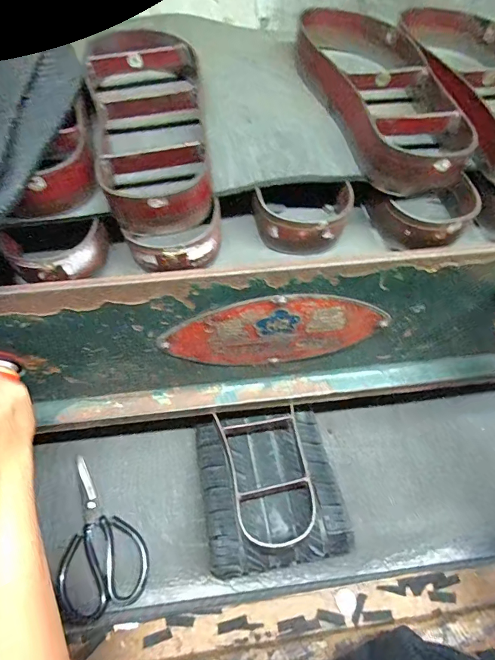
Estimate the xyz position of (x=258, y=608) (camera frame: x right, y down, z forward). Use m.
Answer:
(0.014, 0.365, 0.497)

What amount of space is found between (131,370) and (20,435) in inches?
4.83

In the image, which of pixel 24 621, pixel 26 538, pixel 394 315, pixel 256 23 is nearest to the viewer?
pixel 24 621

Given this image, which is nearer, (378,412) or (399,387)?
(399,387)

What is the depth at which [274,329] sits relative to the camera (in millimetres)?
392

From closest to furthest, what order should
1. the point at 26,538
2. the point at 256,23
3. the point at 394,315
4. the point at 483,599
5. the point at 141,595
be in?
the point at 26,538 → the point at 394,315 → the point at 141,595 → the point at 483,599 → the point at 256,23

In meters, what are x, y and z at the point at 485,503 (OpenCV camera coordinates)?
(0.319, 0.232, 0.508)

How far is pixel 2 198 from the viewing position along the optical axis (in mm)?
259

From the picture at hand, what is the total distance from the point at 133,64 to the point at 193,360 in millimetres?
310

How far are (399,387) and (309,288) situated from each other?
24.6 cm

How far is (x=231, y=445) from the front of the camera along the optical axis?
1.677 feet

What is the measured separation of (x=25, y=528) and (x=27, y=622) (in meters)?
0.070

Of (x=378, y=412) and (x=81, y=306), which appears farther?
(x=378, y=412)

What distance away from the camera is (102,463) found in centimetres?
51.9

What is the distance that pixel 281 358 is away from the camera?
17.66 inches

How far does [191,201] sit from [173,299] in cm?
8.3

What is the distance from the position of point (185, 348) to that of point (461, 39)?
0.485 meters

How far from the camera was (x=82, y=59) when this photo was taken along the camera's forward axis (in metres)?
0.368

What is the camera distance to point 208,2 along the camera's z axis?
1192 millimetres

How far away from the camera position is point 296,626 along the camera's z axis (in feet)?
1.580

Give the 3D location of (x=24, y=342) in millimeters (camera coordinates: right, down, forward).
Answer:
(-209, 11, 355)

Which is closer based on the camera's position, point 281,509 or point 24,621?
point 24,621

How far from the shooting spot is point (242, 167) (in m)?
0.344
